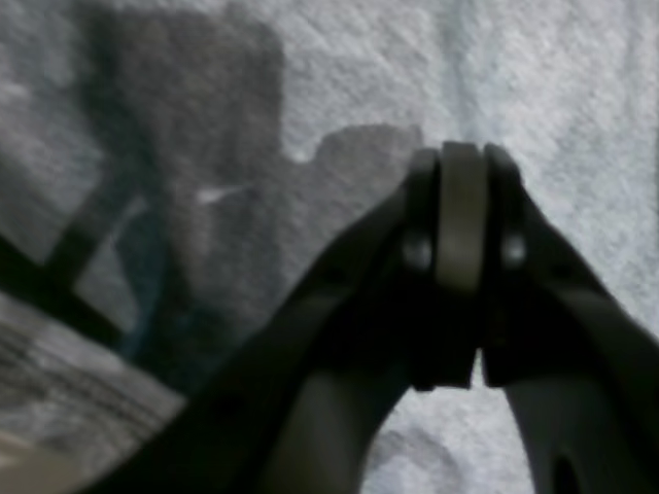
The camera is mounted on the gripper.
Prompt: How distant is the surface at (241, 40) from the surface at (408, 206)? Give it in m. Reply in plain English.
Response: The actual distance between the surface at (408, 206) and the surface at (241, 40) is close to 0.07 m.

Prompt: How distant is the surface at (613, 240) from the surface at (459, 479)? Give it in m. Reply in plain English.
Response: The actual distance between the surface at (459, 479) and the surface at (613, 240) is close to 0.11 m.

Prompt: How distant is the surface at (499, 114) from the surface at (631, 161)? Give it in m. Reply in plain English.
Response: The actual distance between the surface at (631, 161) and the surface at (499, 114) is close to 0.06 m.

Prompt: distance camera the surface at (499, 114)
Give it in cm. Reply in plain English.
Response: The range from the camera to the surface at (499, 114) is 16 cm.

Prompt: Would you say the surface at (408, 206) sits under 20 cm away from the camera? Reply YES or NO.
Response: YES

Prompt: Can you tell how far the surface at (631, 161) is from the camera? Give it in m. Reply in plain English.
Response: From where the picture was taken, the surface at (631, 161) is about 0.17 m away.

